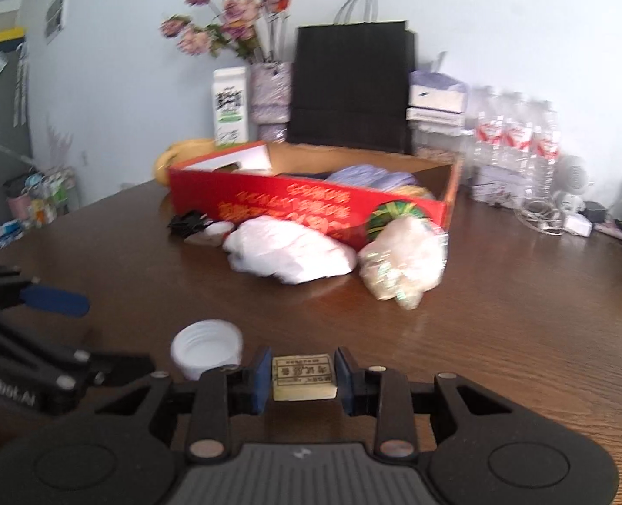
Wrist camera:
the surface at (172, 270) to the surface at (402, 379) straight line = 10 inches
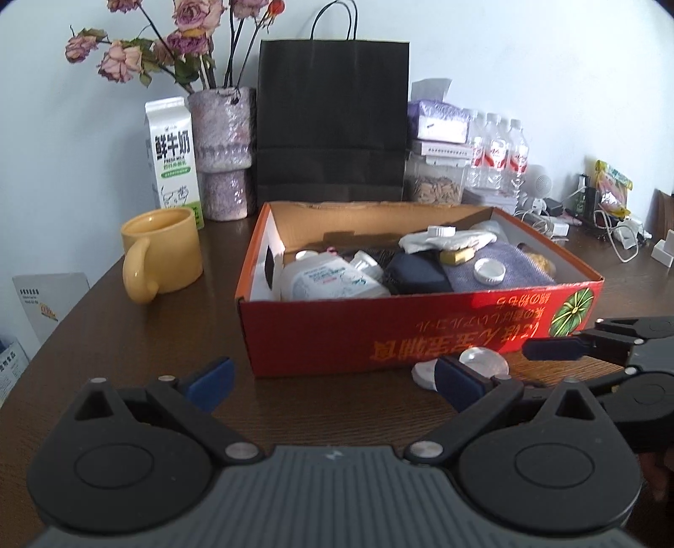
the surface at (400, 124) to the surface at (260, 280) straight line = 15 inches
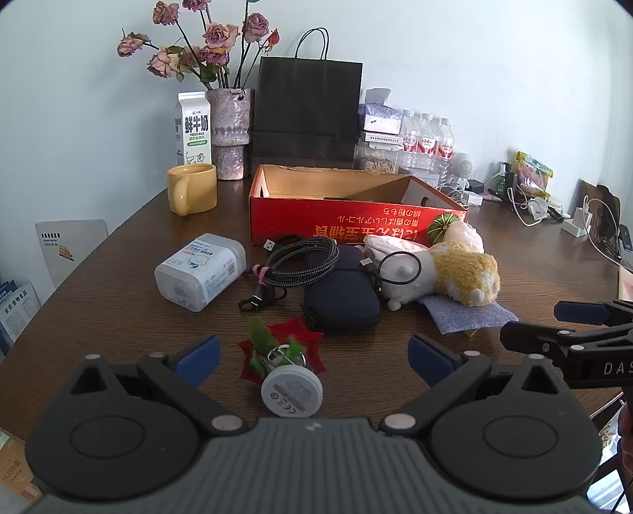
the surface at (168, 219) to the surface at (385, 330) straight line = 16 inches
